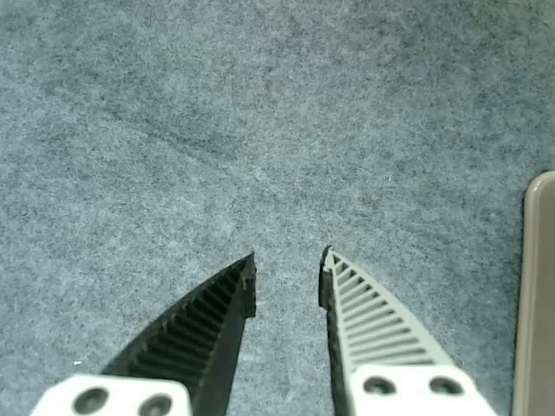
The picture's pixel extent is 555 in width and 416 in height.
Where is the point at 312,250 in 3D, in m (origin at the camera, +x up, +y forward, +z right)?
(-0.022, 0.202, 0.018)

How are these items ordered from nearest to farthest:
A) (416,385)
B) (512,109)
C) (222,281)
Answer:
(416,385), (222,281), (512,109)

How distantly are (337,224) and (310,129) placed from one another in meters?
0.05

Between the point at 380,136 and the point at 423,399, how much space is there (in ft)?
0.52

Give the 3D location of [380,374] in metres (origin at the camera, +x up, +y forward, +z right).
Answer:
(-0.033, 0.077, 0.020)

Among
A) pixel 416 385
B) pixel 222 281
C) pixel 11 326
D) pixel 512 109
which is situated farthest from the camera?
pixel 512 109

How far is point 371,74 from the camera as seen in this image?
21.3 centimetres

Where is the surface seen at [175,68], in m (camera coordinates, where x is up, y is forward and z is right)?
(0.074, 0.210, -0.054)

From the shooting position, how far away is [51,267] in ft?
0.65

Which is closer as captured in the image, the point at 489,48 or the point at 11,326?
the point at 11,326

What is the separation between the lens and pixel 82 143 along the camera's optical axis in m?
0.20

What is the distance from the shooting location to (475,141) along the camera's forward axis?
211 millimetres

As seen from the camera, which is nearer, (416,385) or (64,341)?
(416,385)

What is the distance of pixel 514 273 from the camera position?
0.20 meters

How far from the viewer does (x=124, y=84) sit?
20.8 cm

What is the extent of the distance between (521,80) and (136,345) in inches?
9.14

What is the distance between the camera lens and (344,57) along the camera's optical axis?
0.21 m

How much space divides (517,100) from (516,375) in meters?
0.14

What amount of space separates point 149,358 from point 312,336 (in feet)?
0.41

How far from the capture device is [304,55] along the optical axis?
0.21m

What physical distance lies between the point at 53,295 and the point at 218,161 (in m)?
0.11

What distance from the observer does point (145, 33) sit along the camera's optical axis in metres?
0.21
